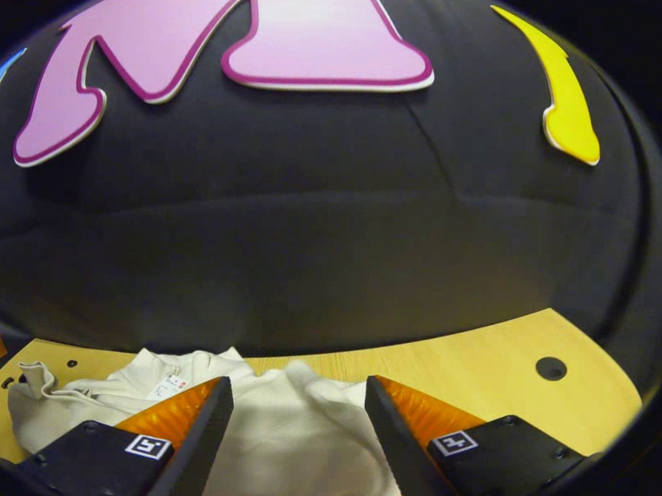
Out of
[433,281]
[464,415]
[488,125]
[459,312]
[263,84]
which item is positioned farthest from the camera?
[459,312]

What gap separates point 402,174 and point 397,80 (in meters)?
0.087

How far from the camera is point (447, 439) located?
0.062 metres

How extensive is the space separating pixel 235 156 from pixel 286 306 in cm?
16.8

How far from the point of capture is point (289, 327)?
27.7cm

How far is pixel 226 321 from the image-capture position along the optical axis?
258mm

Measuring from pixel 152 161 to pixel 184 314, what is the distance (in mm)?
184

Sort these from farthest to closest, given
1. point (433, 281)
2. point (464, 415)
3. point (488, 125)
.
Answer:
point (433, 281) > point (488, 125) > point (464, 415)

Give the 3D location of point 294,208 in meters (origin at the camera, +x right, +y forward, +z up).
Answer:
(-0.027, 0.200, 0.035)

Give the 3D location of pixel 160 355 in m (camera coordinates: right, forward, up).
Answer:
(-0.235, 0.284, -0.170)

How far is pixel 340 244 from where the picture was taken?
0.225 meters

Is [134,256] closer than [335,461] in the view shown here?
No

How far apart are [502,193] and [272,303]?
0.876 feet

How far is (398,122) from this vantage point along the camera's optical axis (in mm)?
175

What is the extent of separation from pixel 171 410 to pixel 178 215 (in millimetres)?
162

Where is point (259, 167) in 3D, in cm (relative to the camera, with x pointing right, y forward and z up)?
(-4.9, 17.7, 6.7)

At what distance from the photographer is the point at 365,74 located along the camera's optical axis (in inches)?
5.87

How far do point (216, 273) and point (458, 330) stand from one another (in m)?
0.329

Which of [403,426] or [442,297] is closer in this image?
[403,426]

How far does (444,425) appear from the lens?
7.7cm

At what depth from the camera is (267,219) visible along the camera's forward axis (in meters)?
0.201

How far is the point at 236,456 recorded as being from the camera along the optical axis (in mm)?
153

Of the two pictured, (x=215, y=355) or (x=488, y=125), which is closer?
(x=488, y=125)
